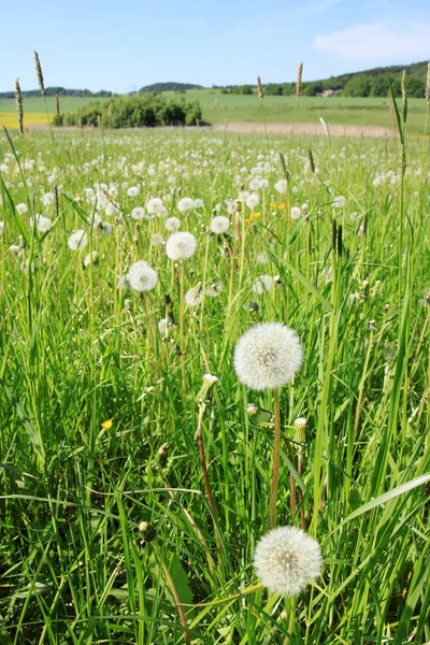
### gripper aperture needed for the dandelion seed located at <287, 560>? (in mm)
40 millimetres

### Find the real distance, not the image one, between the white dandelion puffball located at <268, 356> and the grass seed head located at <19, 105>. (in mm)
457 millimetres

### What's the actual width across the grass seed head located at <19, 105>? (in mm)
6 millimetres

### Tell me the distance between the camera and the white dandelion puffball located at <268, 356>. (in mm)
532 millimetres

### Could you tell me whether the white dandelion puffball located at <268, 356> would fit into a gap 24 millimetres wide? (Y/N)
N

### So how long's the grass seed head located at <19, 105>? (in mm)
59 millimetres

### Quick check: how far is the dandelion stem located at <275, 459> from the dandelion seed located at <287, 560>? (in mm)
66 millimetres

